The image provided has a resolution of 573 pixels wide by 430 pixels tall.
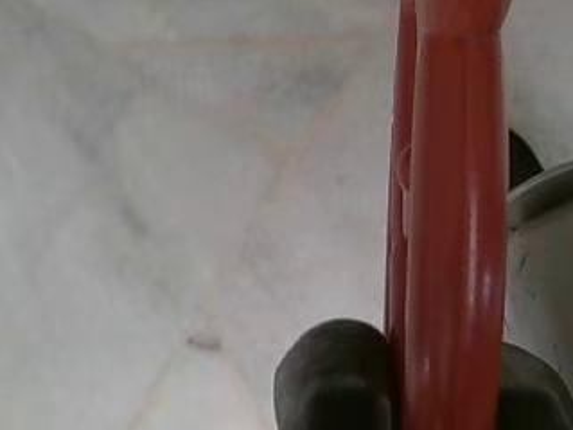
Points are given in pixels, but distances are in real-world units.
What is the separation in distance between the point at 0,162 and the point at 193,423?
304mm

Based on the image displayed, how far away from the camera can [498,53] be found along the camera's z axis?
64 millimetres

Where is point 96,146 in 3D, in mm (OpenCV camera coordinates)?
(-170, -60, 681)

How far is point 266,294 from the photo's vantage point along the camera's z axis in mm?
648

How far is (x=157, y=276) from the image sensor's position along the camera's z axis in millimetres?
674

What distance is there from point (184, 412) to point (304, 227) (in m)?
0.211

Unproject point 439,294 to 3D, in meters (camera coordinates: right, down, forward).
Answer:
(0.013, 0.007, 0.060)

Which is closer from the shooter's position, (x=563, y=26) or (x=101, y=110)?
(x=563, y=26)

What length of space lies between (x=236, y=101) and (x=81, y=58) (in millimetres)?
149

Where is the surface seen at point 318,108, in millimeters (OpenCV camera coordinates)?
(29, -88, 624)

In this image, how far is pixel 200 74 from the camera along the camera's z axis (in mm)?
649

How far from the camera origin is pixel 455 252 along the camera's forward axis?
0.060m

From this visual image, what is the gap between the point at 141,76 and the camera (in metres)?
0.664

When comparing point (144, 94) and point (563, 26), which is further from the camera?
point (144, 94)

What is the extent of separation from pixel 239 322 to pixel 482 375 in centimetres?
60.6

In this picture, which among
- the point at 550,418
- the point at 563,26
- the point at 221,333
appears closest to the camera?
the point at 550,418

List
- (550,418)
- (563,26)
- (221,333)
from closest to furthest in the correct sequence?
(550,418) < (563,26) < (221,333)

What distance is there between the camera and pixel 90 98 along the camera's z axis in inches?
26.72

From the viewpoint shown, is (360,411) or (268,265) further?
(268,265)

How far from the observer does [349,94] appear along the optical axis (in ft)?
2.023

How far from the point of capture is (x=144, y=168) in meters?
0.670

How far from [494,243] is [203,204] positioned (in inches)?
23.75

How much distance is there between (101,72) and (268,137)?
0.538ft
